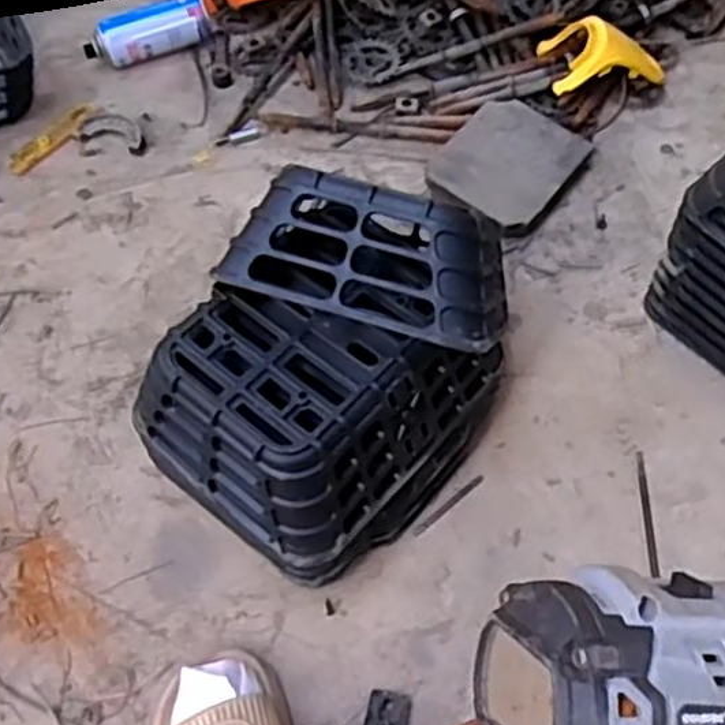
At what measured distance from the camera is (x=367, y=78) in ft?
4.216

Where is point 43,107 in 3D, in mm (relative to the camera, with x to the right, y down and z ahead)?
(-469, -375, 1294)

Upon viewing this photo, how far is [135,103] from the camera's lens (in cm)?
128.1

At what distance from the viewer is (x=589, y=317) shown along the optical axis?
3.472 feet

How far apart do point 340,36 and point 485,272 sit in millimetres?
687

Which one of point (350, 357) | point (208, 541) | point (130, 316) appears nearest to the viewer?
point (350, 357)

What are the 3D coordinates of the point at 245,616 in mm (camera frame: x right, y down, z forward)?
(-116, 251, 860)

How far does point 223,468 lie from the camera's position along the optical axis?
0.791m

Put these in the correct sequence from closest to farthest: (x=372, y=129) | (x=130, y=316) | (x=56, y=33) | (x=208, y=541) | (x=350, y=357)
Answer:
(x=350, y=357)
(x=208, y=541)
(x=130, y=316)
(x=372, y=129)
(x=56, y=33)

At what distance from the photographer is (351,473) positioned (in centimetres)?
77.5

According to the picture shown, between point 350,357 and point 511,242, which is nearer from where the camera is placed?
point 350,357

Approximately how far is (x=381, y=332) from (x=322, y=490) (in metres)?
0.152

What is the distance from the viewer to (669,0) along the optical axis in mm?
1346

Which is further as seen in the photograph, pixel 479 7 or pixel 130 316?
pixel 479 7

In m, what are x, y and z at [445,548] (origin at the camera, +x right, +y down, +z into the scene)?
(0.087, 0.193, 0.899)

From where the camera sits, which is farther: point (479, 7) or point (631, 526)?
point (479, 7)

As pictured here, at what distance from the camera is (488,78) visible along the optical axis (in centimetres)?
125.9

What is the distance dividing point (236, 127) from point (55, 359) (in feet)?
1.408

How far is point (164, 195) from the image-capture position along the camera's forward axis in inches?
46.88

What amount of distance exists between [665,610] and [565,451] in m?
0.760

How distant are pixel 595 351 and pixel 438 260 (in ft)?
1.182

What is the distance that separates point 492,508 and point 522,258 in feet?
1.155

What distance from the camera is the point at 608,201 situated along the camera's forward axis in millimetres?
1173
